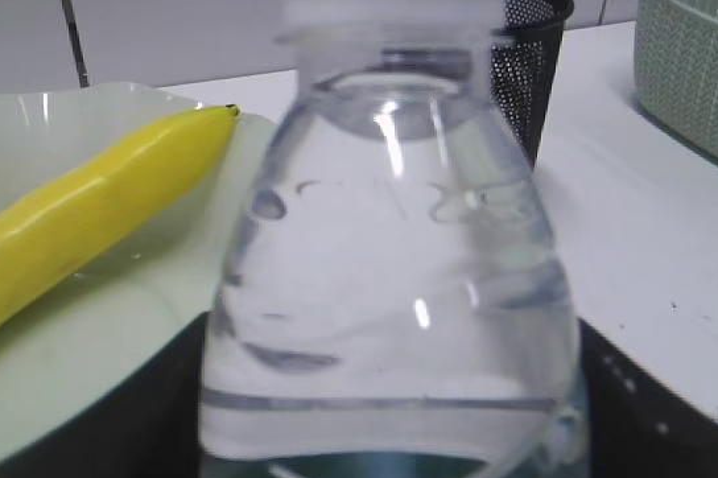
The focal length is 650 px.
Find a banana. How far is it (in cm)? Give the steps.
Position in the image: (23, 250)
Edge pixels: (53, 180), (105, 250)
Apparent size = sqrt((105 - 53)**2 + (250 - 180)**2) = 87 px
Real size ~ 3.2 cm
Distance from the camera = focal length * real size / apparent size = 650 * 3.2 / 87 = 23.9 cm
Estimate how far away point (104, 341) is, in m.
0.235
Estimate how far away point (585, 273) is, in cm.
27.9
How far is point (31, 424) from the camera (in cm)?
20.7
